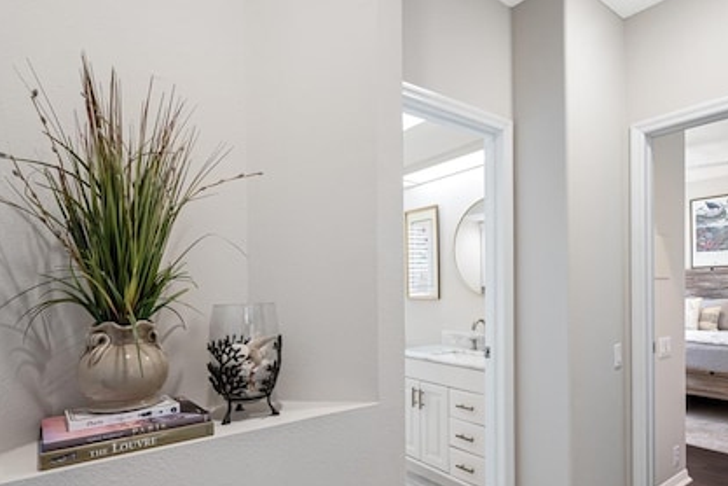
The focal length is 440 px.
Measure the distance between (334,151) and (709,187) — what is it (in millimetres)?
6511

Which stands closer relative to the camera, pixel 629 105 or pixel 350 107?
pixel 350 107

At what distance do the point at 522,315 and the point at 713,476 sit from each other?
1.98 meters

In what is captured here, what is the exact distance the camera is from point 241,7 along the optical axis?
1558 millimetres

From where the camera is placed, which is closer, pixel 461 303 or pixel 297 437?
pixel 297 437

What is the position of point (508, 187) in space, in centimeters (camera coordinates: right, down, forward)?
(74, -27, 229)

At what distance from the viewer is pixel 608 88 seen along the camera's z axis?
2.34 meters

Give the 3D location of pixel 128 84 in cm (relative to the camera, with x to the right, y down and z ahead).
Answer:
(-67, -44, 132)

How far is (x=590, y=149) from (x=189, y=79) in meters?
1.82

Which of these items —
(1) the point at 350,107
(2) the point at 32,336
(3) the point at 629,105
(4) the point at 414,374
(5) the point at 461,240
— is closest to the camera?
(2) the point at 32,336

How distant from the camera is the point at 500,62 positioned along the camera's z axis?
233 centimetres

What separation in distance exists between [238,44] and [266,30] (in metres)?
0.10

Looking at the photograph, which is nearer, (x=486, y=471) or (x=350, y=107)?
(x=350, y=107)

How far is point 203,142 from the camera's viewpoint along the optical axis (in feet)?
4.71

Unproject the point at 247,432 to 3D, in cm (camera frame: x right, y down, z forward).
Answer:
(-30, 49, 110)

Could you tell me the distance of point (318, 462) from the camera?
1193mm

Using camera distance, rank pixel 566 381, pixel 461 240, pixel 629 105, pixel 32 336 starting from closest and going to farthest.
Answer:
pixel 32 336 < pixel 566 381 < pixel 629 105 < pixel 461 240

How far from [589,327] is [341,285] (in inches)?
55.1

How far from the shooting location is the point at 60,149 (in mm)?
1192

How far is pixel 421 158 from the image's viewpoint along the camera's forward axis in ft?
11.5

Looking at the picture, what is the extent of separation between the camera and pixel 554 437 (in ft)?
6.63

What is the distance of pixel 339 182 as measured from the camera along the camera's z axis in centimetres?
142

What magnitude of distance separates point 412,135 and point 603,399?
2181 millimetres
